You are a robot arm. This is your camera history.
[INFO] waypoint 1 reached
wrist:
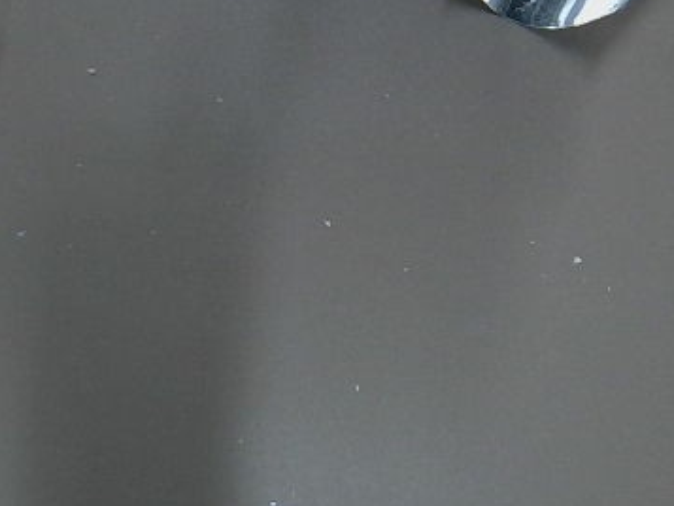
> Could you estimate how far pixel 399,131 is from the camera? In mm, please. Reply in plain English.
The z-distance from the camera to pixel 399,131 is 365 mm.
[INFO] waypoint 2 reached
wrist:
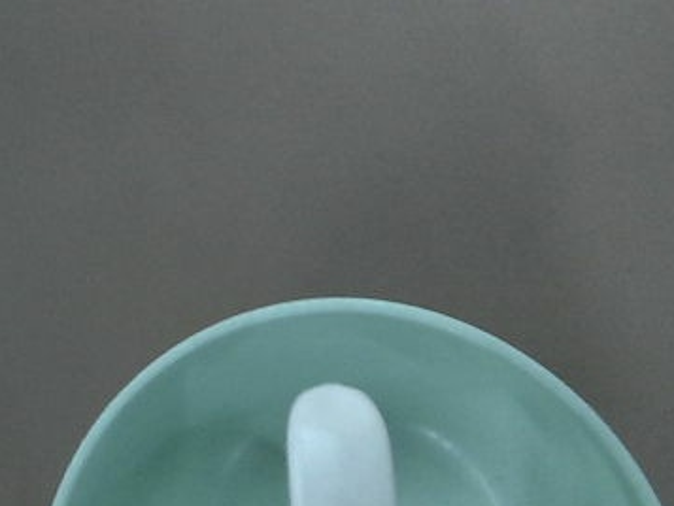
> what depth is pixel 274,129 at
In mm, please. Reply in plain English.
Pixel 274,129 lies at roughly 248 mm from the camera.
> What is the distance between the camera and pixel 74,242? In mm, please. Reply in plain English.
Pixel 74,242 is at a depth of 254 mm.
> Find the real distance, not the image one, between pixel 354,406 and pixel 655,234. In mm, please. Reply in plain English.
Pixel 655,234 lies at a distance from pixel 354,406 of about 129 mm.
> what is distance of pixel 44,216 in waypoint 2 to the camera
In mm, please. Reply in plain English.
Along the camera's viewing axis, pixel 44,216 in waypoint 2 is 256 mm out.
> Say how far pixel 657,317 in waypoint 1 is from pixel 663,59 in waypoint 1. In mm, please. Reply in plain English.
As the crow flies, pixel 657,317 in waypoint 1 to pixel 663,59 in waypoint 1 is 106 mm.
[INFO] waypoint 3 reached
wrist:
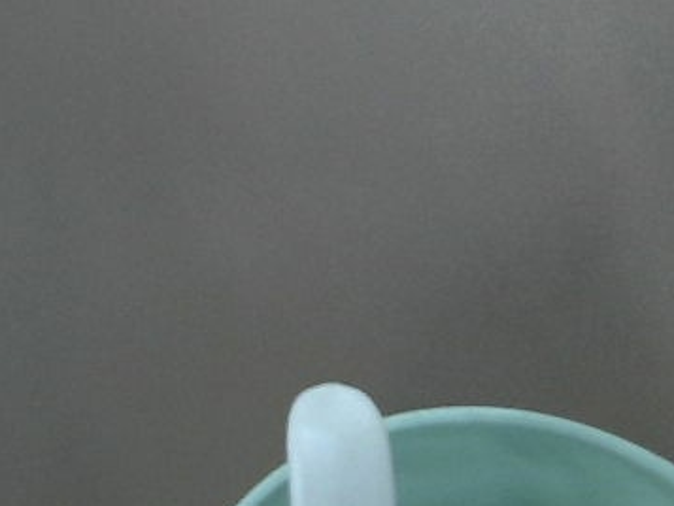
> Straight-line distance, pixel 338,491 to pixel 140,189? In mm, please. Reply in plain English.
The segment joining pixel 338,491 and pixel 140,189 has a length of 149 mm.
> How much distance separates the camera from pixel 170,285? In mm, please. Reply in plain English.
In camera coordinates, pixel 170,285 has a depth of 249 mm.
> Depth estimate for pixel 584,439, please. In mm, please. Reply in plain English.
The scene depth at pixel 584,439 is 175 mm.
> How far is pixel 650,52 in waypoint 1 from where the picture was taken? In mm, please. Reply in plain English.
The range from the camera to pixel 650,52 in waypoint 1 is 367 mm.
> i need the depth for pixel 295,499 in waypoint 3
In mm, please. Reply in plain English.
The depth of pixel 295,499 in waypoint 3 is 131 mm.
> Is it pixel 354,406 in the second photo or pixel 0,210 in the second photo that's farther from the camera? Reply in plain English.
Between pixel 354,406 in the second photo and pixel 0,210 in the second photo, the more distant from the lens is pixel 0,210 in the second photo.
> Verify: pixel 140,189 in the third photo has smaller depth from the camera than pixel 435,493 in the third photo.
No
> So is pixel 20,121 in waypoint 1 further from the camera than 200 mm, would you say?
Yes
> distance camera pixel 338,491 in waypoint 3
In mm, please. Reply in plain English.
In camera coordinates, pixel 338,491 in waypoint 3 has a depth of 129 mm.
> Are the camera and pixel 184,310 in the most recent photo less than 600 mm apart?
Yes
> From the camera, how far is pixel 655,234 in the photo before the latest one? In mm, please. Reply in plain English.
Measured from the camera, pixel 655,234 in the photo before the latest one is 231 mm away.
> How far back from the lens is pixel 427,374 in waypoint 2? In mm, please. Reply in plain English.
From where the picture was taken, pixel 427,374 in waypoint 2 is about 202 mm away.
